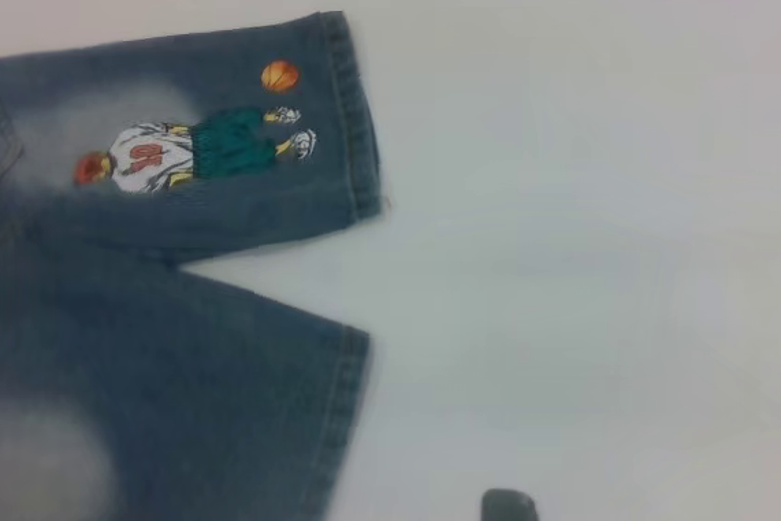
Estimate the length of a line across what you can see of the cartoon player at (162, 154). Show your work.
True size ≈ 16.9 cm
Opposite edges: (75, 168), (312, 132)
Size in the image = √((312 − 75)² + (168 − 132)²) = 240 px
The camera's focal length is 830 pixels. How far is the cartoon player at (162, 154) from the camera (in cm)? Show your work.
Distance from the camera = focal length × true size ÷ size in the image = 830 × 16.9 ÷ 240 = 58.4 cm
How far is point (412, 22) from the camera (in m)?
0.632
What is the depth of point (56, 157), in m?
0.600
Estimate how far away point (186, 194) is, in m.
0.569
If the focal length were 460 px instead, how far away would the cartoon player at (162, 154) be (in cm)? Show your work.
Distance from the camera = focal length × true size ÷ size in the image = 460 × 16.9 ÷ 240 = 32.4 cm
